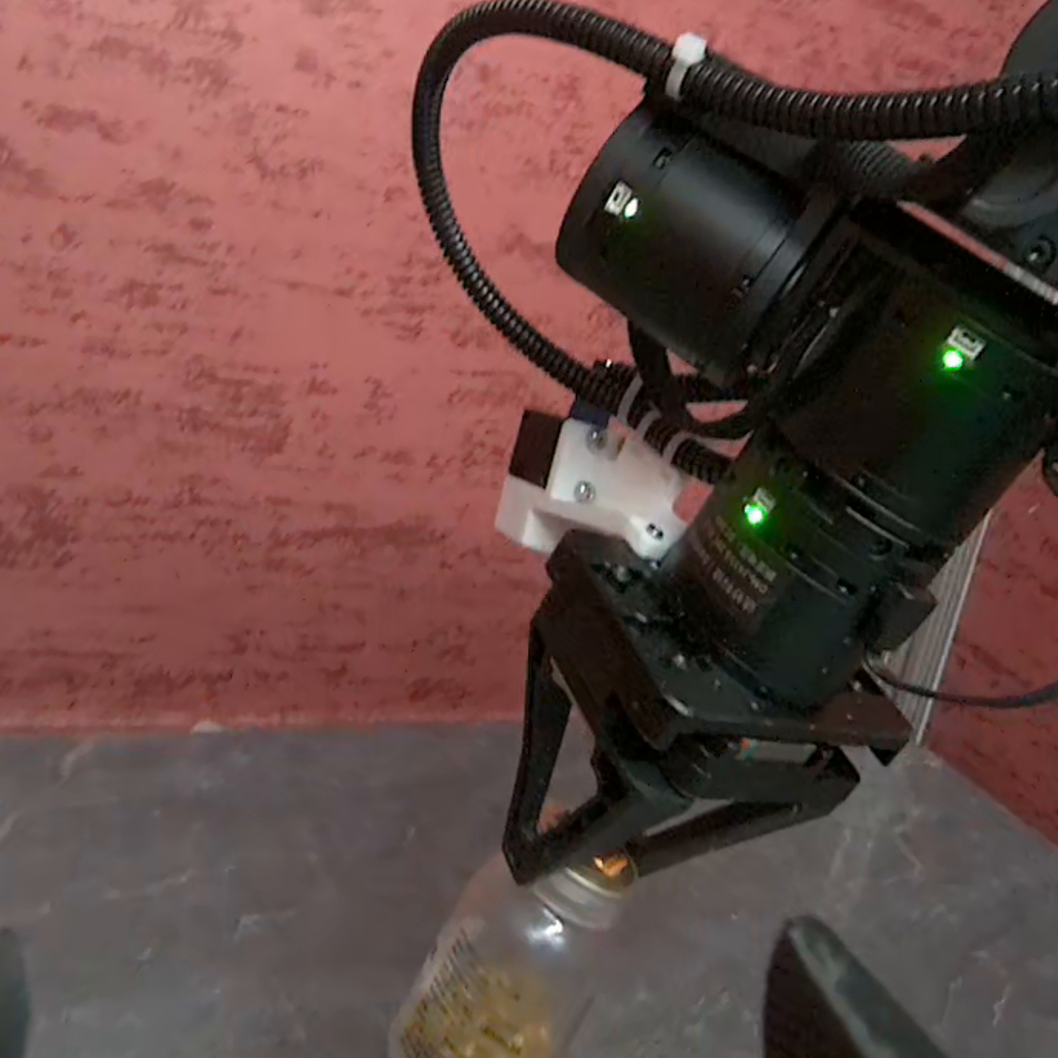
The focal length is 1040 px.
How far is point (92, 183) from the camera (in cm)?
58.2
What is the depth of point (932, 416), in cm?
24.2
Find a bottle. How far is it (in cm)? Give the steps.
Pixel: (492, 1015)
Endpoints: (435, 945), (580, 1018)
Size in the image = √((580 - 435)² + (1018 - 945)²) = 162 px
Real size ≈ 5.0 cm
Depth = focal length × real size / size in the image = 1040 × 5.0 / 162 = 32.1 cm
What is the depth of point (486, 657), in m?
0.775
